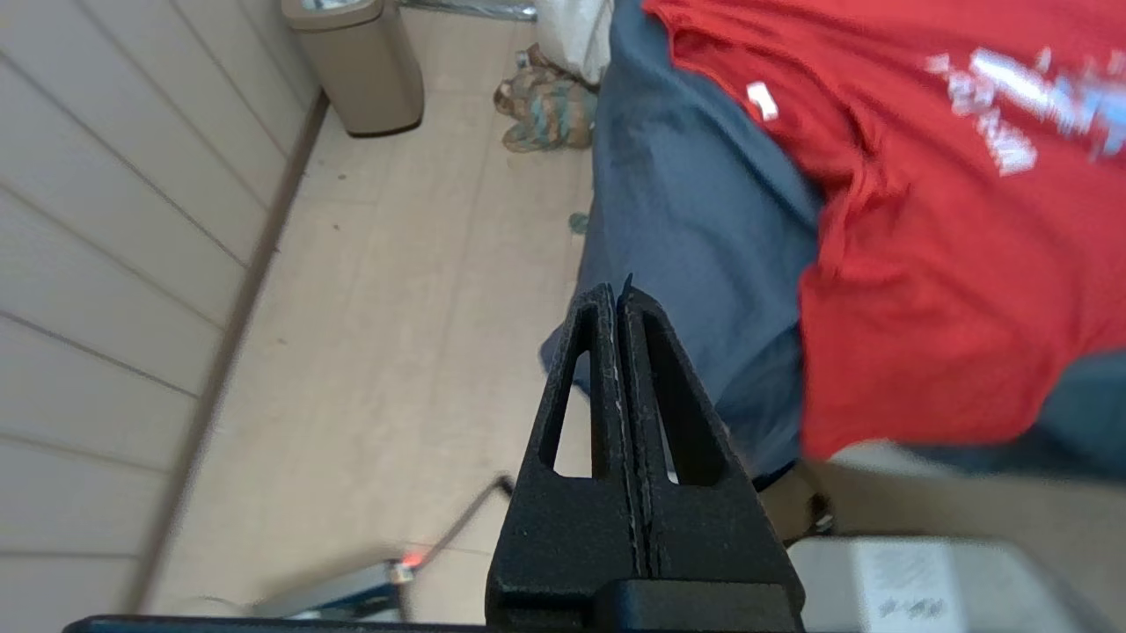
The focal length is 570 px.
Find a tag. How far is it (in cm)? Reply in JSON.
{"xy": [909, 596], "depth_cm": 62.7}
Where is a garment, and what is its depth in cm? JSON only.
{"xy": [939, 106], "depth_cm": 41.6}
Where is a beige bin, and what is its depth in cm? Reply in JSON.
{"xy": [349, 29], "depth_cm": 106.3}
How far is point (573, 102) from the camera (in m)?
1.22
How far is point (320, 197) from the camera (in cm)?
125.5
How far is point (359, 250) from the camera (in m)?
1.19
